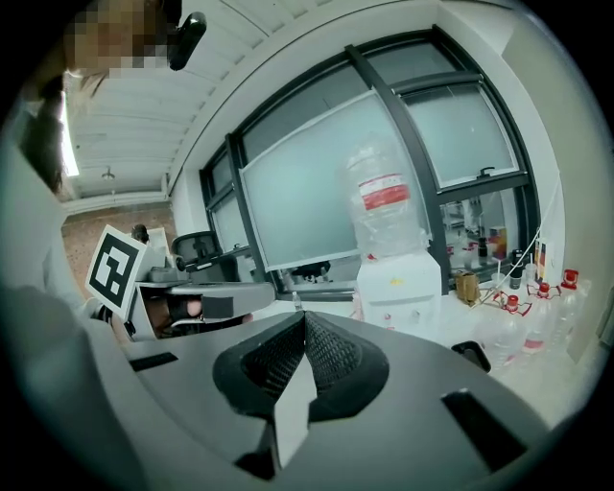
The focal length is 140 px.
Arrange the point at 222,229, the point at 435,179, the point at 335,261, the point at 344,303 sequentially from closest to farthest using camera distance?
1. the point at 435,179
2. the point at 344,303
3. the point at 335,261
4. the point at 222,229

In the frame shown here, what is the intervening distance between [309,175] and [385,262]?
987 mm

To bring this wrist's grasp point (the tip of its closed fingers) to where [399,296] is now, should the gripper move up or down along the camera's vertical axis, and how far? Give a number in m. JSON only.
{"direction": "down", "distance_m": 0.144}

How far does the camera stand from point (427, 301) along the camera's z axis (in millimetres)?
401

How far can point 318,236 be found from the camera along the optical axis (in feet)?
4.241

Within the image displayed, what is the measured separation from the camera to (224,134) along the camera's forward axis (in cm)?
149.7

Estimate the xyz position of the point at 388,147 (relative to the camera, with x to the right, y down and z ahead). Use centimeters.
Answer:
(29.4, -33.7, 42.1)

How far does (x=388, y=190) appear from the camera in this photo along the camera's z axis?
43.6 cm

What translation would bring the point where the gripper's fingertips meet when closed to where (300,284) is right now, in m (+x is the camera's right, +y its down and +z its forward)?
(-0.051, 0.464, 1.599)

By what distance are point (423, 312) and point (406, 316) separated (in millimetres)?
67

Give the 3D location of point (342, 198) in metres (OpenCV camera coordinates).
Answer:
(0.293, -0.351, 1.119)

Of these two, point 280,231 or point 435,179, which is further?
point 280,231

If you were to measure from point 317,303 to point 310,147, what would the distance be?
4.742 feet

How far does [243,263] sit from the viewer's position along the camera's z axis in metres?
2.052

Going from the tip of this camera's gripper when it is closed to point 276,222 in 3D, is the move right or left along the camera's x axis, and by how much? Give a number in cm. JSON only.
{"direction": "left", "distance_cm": 29.3}

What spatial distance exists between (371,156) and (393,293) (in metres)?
0.490

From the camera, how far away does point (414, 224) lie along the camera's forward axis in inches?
17.74

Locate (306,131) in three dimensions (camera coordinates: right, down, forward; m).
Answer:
(0.009, -0.990, 1.121)

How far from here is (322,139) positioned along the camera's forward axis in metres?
1.074

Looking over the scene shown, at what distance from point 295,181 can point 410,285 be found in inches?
47.09

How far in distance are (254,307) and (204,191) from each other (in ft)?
8.640

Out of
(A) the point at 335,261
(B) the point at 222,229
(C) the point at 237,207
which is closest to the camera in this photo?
(A) the point at 335,261

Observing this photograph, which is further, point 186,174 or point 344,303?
point 186,174

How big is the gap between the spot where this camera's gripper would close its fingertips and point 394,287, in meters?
0.480

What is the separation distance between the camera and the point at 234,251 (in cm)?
188.5

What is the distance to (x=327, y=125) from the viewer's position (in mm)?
1023

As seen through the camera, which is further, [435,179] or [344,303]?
[344,303]
